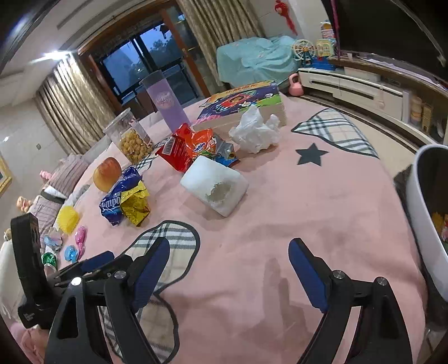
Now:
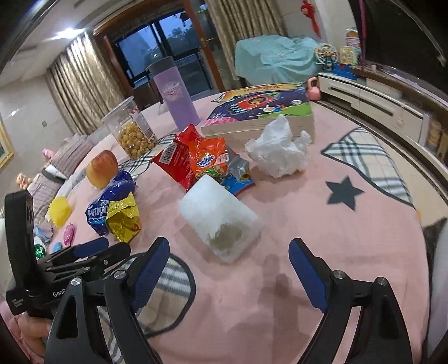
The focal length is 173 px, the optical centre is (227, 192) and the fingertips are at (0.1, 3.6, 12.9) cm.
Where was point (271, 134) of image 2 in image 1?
[246, 120]
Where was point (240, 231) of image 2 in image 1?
[230, 185]
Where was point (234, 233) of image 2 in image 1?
[225, 188]
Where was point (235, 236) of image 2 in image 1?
[226, 190]
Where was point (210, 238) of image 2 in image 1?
[207, 195]
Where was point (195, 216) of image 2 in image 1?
[195, 183]
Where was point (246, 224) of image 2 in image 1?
[234, 181]
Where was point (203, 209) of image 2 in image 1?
[201, 178]
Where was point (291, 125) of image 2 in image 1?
[262, 111]
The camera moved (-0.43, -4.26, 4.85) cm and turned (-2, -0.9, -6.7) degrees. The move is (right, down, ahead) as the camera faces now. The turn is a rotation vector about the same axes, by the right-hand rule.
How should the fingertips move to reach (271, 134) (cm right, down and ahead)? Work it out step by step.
In image 1: (246, 120)
Lens distortion: too large to triangulate
Depth by eye: about 17.2 cm
Right of the camera: about 4.6 cm
Down from the camera: about -6.2 cm
Offset = (right, down, depth) - fingertips = (4.6, -6.2, 17.2) - (0.1, 3.6, 12.9) = (4.5, -9.8, 4.3) cm
Between the fingers? no
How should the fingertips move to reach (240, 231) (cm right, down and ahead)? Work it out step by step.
In image 1: (230, 185)
Lens distortion: small
Without the rotation = (230, 185) rotated by (2, 0.9, 6.7) degrees = (234, 180)
Parallax in y = 180 - 231 = -51 px
Pixels from centre = 180 - 192 = -12 px
Depth = (focal length * move down - pixels from centre * move ahead) / parallax = (173 * (-4.26) - (-12) * 4.85) / (-51) = (-736.98 - (-58.2)) / (-51) = -678.78 / (-51) = 13.3 cm
Right of the camera = (x - centre x) * depth / focal length = (240 - 227) * 13.3 / 173 = 1.0 cm
Down from the camera = (y - centre y) * depth / focal length = (231 - 192) * 13.3 / 173 = 3.0 cm
Offset = (right, down, depth) - fingertips = (1.0, 3.0, 13.3) - (0.1, 3.6, 12.9) = (0.9, -0.6, 0.4) cm
Between the fingers? maybe
